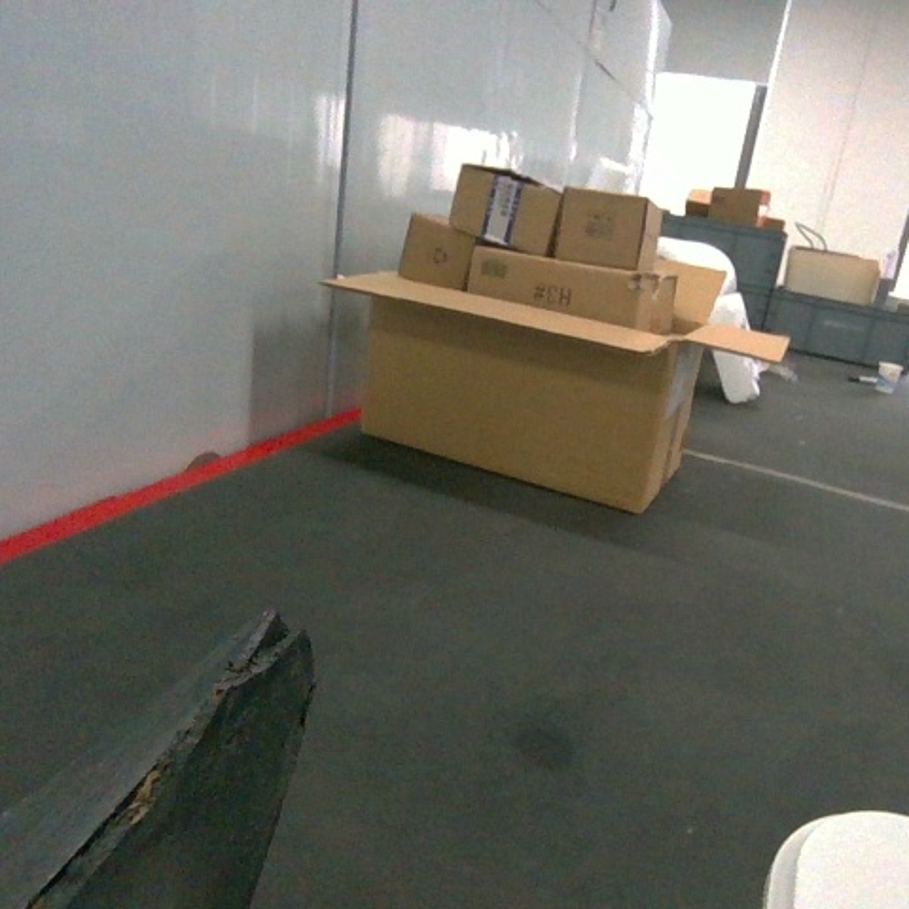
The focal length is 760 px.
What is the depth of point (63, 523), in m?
0.810
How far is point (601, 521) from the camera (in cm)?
101.8
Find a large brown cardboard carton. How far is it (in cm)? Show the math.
Position in the image: (608, 228)
Opposite edges: (559, 222), (658, 236)
Span in pixels = sqrt((658 - 559)^2 + (236 - 222)^2) = 100 px
Real span ≈ 14.1 cm
Distance = focal length * real span / span in pixels = 760 * 14.1 / 100 = 107.2 cm
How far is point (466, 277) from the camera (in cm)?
110.5
